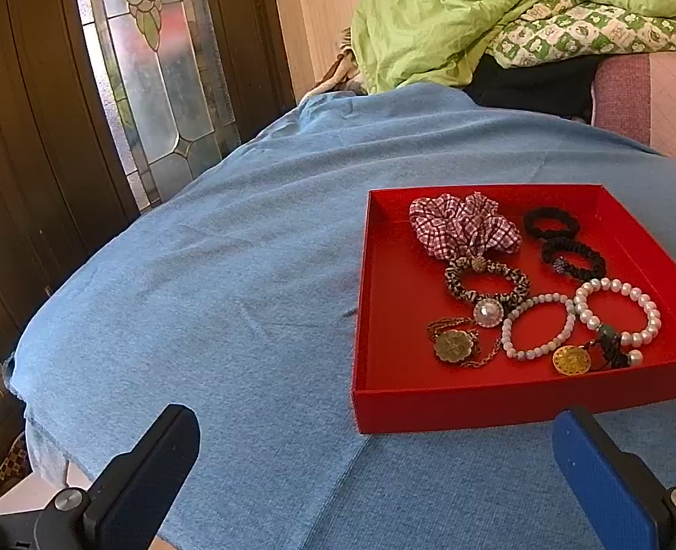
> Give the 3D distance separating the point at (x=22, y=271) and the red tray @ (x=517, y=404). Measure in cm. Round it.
Around 88cm.
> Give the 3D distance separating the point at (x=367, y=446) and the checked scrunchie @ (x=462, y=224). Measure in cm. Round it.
Around 19cm.
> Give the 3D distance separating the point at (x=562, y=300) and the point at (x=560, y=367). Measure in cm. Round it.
Around 7cm.
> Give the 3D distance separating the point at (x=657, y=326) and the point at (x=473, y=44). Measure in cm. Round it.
Around 65cm.
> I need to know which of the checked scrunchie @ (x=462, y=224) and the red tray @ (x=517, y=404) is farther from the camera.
The checked scrunchie.
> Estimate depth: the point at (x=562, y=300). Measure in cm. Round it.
Around 27cm.
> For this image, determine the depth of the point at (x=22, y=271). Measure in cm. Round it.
Around 67cm.
